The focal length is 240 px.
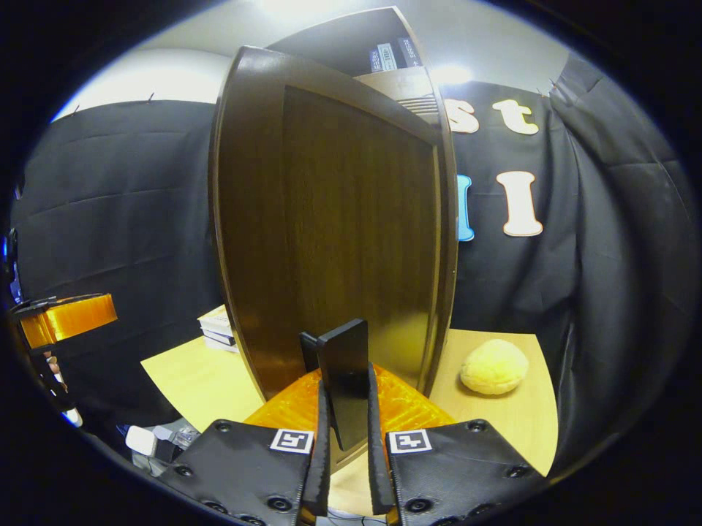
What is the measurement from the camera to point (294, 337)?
0.469 feet

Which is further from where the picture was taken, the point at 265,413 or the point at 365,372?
the point at 365,372

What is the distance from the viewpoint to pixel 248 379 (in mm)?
533

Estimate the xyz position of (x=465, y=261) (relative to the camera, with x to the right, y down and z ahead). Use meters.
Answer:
(0.479, -0.011, 0.900)

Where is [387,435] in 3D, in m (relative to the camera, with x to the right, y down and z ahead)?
(0.014, 0.073, 0.064)

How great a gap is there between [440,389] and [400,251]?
478 mm

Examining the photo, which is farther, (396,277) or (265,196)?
(396,277)

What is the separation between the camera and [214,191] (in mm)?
98

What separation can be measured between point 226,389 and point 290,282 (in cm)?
57.5

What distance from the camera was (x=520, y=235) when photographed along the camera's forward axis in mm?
783

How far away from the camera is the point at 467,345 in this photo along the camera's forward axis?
0.671 metres

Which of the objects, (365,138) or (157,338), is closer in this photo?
(365,138)

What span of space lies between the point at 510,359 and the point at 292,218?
1.842ft

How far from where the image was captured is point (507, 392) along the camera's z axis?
407 mm

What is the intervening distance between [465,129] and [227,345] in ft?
4.544

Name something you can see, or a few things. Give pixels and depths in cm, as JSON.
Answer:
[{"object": "tabletop", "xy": [196, 380], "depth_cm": 48.2}]

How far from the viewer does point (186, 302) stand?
1.026m

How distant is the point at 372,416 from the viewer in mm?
81
